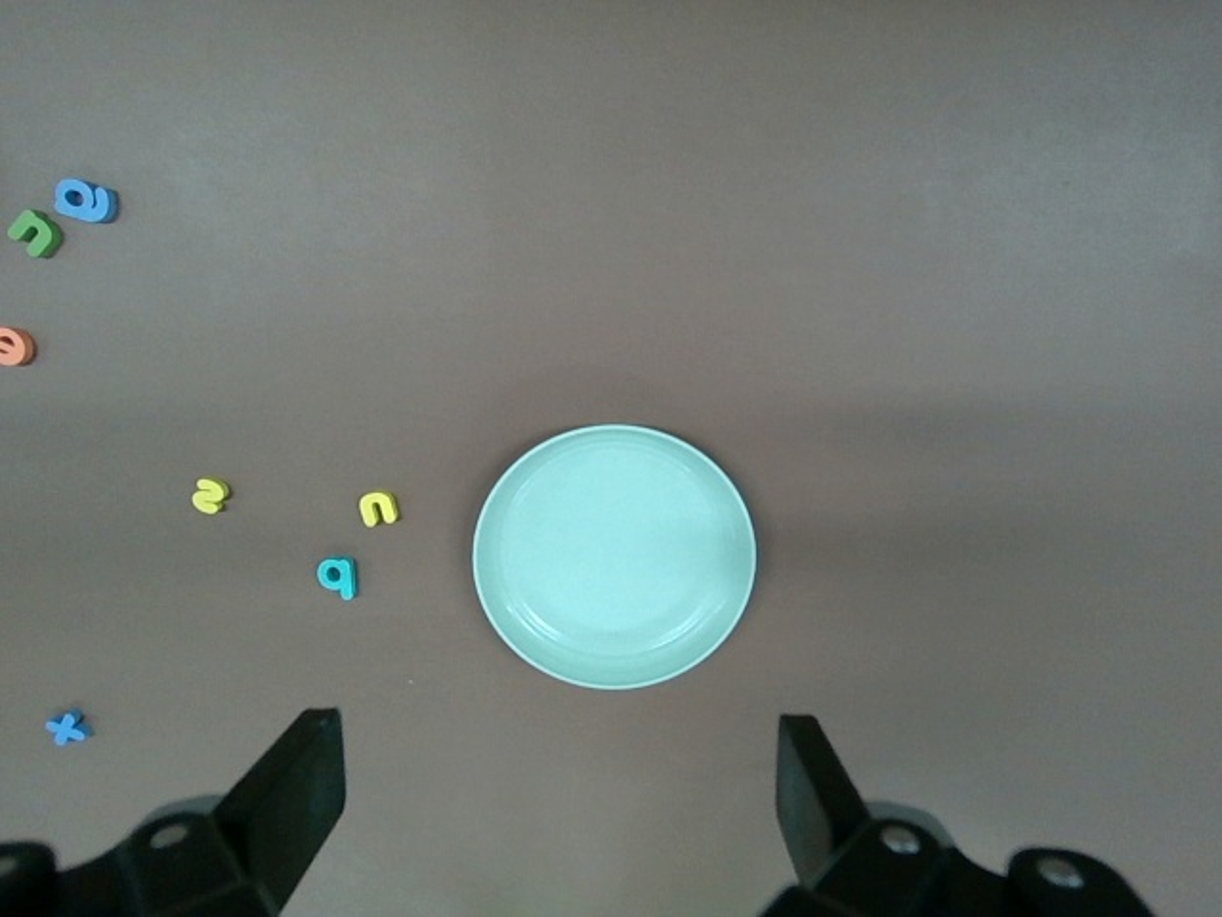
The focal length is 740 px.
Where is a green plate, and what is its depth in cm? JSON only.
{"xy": [615, 554], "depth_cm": 54.1}
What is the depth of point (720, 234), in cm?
48.7
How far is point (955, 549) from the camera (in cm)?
54.2
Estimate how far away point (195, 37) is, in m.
0.457
